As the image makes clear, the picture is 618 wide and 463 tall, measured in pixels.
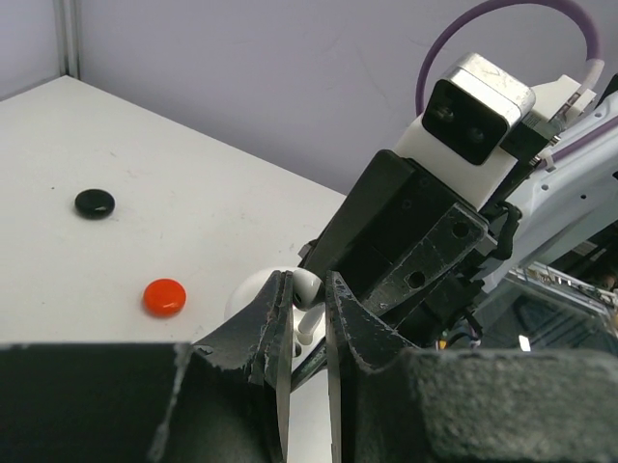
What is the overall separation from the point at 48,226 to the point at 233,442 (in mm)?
539

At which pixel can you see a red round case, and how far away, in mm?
[164,296], 452 mm

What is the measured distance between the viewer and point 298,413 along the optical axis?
42.7cm

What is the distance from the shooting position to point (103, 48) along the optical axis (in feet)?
2.390

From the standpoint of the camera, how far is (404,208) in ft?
0.686

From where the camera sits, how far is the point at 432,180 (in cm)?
20.1

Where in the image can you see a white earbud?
(307, 285)

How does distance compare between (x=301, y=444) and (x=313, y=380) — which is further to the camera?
(x=313, y=380)

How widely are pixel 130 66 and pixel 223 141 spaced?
0.740 feet

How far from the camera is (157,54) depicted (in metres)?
0.714

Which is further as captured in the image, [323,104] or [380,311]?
[323,104]

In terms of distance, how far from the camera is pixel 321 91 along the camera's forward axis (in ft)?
2.279

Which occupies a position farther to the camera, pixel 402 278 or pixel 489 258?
pixel 489 258

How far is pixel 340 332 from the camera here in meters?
0.088

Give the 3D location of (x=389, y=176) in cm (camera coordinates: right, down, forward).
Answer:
(4.2, -3.1, 19.9)

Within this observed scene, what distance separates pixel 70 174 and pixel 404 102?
22.00 inches

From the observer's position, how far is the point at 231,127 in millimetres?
777

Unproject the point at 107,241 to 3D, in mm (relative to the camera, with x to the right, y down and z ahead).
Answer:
(-268, 8, 499)

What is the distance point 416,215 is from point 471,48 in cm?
52.9
